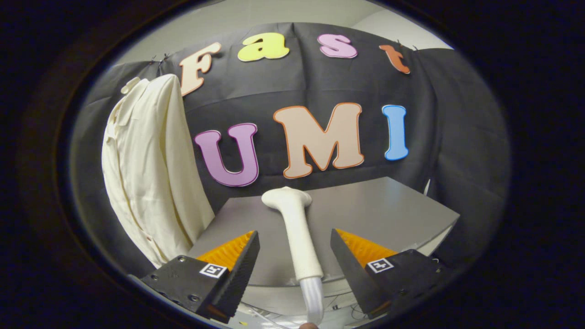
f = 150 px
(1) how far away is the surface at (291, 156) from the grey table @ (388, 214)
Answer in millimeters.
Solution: 393 mm
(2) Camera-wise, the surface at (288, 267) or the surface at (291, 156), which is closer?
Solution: the surface at (288, 267)
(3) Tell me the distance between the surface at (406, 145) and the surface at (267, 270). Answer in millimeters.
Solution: 746 mm
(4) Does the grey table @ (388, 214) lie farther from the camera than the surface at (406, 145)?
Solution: no
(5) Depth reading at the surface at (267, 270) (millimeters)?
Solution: 173 mm
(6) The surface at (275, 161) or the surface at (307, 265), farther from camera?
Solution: the surface at (275, 161)
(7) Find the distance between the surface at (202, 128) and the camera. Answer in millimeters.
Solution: 511 mm
